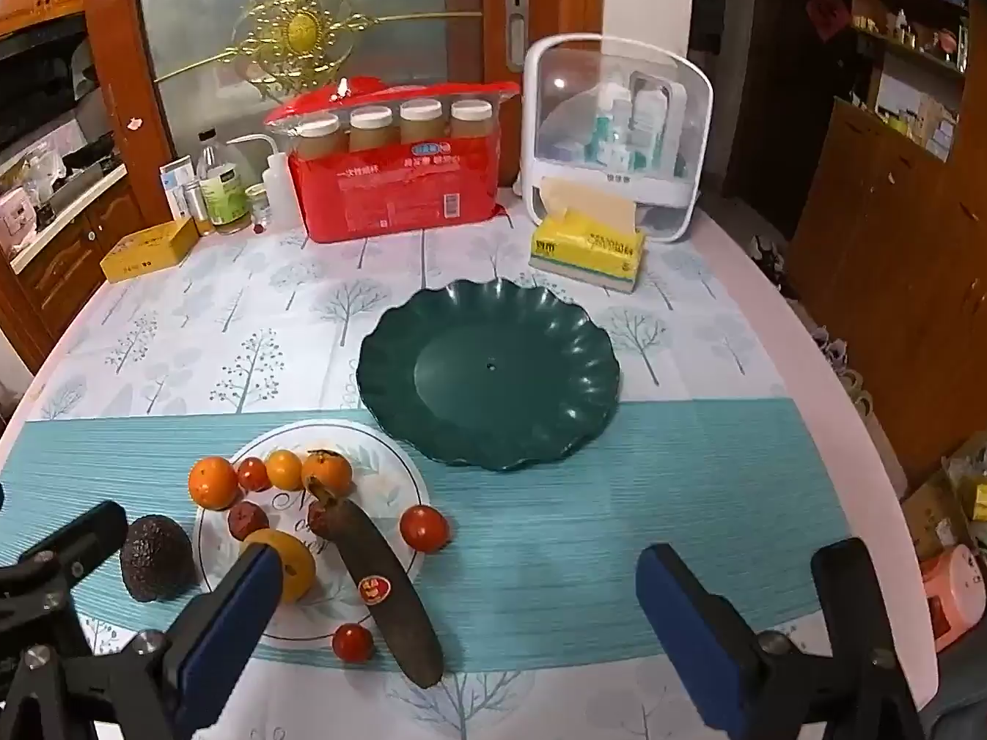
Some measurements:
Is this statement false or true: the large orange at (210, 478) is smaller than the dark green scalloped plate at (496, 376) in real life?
true

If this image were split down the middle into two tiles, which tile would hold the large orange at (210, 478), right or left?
left

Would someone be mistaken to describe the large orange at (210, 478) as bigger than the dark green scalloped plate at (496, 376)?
yes

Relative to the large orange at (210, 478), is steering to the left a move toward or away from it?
toward

